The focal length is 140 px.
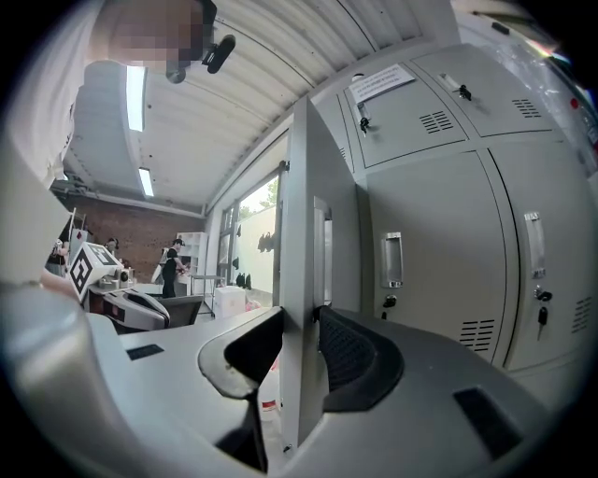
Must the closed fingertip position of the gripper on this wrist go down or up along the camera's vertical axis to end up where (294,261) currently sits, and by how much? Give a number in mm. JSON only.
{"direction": "up", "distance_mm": 34}

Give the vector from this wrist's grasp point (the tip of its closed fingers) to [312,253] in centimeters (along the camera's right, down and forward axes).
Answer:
(1.7, -4.1, 0.5)

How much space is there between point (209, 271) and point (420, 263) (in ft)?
12.911

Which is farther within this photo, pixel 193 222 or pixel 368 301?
pixel 193 222

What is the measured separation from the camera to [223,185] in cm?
264.1

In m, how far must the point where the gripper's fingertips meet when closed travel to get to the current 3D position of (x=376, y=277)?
0.230

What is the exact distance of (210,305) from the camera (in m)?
2.827

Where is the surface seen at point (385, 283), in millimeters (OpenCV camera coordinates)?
(172, 91, 250)

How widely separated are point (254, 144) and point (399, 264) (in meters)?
2.295

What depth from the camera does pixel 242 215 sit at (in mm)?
2738

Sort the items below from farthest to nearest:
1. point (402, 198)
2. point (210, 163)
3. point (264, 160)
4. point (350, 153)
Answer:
point (210, 163) > point (264, 160) > point (350, 153) > point (402, 198)

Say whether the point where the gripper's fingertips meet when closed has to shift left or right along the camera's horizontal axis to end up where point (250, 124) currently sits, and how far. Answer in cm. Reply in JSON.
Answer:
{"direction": "left", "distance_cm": 62.9}

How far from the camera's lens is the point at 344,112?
1.263 feet

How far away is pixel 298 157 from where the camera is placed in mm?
118

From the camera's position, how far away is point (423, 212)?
0.717 ft

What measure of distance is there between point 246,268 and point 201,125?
2.259m

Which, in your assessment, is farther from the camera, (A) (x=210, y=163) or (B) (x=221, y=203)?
(B) (x=221, y=203)

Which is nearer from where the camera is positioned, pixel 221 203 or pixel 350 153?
pixel 350 153

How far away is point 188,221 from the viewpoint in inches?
132.84

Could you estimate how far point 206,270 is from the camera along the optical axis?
3131 mm

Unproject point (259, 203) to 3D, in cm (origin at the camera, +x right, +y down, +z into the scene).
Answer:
(-68.8, -59.9, 233.9)

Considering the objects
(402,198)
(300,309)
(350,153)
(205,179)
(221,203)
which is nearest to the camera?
(300,309)

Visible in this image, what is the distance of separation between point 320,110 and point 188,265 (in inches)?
162.45

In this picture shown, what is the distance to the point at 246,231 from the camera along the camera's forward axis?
247.3 cm

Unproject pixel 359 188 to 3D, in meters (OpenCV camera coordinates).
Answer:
(0.149, -0.124, 0.325)

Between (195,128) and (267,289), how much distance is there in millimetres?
2455

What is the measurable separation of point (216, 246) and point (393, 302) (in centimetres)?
386.2
